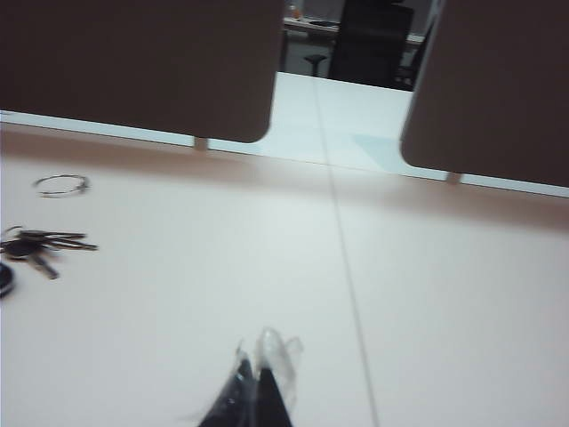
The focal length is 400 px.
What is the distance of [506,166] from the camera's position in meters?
0.625

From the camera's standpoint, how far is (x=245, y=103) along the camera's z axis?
56.8 centimetres

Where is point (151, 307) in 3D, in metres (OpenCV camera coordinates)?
(-0.111, 0.074, 0.321)

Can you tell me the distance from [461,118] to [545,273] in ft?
0.814

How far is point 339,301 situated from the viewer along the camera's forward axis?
35.9 cm

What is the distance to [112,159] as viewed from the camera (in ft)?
1.789

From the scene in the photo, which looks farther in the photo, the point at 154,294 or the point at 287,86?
the point at 287,86

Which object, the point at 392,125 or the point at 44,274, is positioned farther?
the point at 392,125

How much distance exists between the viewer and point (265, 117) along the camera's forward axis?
581mm

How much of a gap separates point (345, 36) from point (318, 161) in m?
2.314

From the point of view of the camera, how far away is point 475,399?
0.943 feet

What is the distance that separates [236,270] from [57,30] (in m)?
0.401

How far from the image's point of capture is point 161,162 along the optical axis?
0.562 m

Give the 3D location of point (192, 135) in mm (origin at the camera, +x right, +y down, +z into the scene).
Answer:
(-146, -116, 594)

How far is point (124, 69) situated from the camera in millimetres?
540

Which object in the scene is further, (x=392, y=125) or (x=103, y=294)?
(x=392, y=125)

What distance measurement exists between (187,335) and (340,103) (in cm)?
82.8
